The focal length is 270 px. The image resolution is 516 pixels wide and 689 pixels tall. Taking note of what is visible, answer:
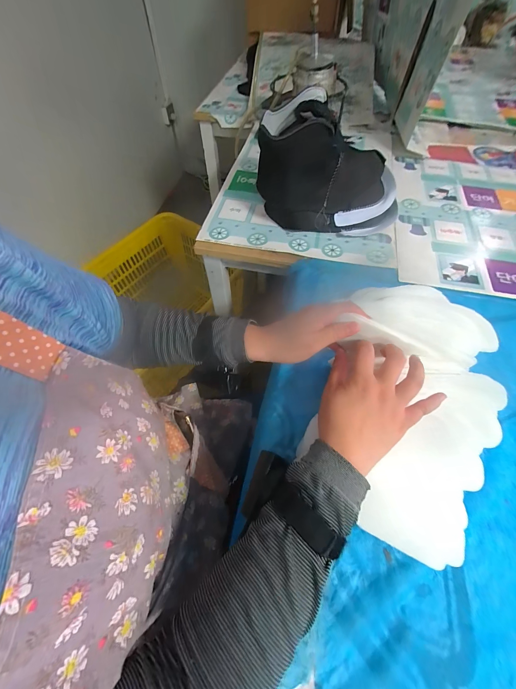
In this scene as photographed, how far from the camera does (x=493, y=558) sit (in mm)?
289

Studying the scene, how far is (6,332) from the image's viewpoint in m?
0.174

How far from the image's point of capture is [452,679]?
0.245 m

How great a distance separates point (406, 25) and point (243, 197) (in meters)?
0.811

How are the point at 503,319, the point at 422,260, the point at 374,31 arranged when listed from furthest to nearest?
the point at 374,31 → the point at 422,260 → the point at 503,319

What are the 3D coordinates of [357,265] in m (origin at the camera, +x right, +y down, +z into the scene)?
(0.191, -0.152, 0.518)

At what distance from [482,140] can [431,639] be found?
1139 millimetres

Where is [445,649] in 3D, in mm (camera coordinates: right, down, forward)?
(177, 288, 255)

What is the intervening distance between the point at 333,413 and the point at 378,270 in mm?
336

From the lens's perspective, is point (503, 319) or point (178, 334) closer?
point (178, 334)

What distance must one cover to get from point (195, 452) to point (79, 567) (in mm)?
254

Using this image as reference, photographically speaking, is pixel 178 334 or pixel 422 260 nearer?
pixel 178 334

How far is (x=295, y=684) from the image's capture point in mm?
244

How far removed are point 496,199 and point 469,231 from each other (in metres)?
0.173

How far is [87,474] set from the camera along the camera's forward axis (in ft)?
0.664

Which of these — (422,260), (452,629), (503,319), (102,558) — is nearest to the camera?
(102,558)

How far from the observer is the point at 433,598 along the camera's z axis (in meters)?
0.273

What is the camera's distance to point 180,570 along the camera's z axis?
1.209 feet

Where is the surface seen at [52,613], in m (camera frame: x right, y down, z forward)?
(-0.117, 0.154, 0.154)

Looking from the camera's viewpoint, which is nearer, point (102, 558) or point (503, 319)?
point (102, 558)

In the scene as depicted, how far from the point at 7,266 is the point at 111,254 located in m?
1.075

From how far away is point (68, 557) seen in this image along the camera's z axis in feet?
0.562

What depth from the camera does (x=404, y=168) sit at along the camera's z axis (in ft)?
2.379
